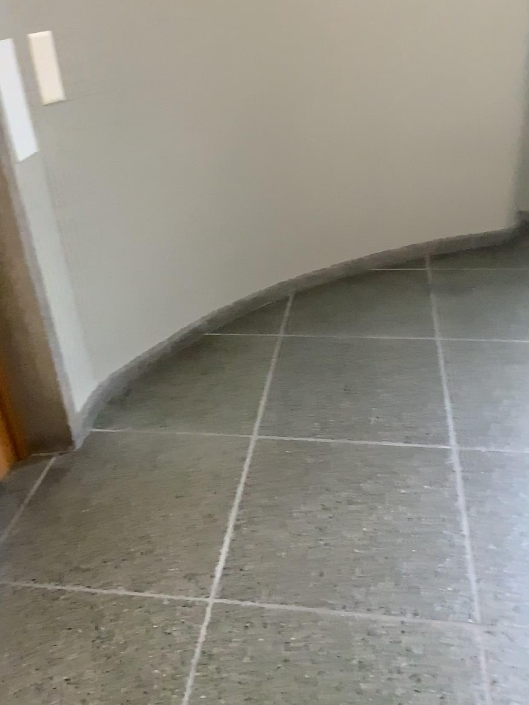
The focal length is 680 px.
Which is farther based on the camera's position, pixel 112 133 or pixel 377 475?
pixel 112 133

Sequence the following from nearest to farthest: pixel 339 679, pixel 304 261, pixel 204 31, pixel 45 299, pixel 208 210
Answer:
pixel 339 679
pixel 45 299
pixel 204 31
pixel 208 210
pixel 304 261

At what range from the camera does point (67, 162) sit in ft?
7.41

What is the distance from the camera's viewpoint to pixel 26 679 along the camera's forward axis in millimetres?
1624

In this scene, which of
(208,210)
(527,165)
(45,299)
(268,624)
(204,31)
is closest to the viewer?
(268,624)

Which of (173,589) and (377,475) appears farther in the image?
(377,475)

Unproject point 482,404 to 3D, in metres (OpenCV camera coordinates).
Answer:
(0.79, 0.19, 2.47)

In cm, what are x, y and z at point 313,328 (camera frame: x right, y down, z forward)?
(22, -11, 303)

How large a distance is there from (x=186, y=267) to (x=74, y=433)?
2.92ft

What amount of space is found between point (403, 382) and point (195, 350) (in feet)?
2.93

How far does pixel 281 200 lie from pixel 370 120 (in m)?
0.58

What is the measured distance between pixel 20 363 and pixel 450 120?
7.82ft

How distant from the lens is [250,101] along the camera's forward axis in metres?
2.83

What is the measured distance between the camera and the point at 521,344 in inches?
111

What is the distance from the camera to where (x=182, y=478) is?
2.22 m

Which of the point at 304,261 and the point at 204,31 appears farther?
the point at 304,261

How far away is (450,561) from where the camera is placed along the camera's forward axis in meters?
1.85

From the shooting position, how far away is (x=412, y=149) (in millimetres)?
3350

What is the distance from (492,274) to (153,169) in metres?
1.81

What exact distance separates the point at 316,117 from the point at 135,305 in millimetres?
1208

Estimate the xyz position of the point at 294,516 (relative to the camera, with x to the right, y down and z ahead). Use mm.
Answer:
(90, 491, 2039)

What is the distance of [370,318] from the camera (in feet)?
10.1

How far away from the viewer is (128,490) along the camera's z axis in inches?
86.0
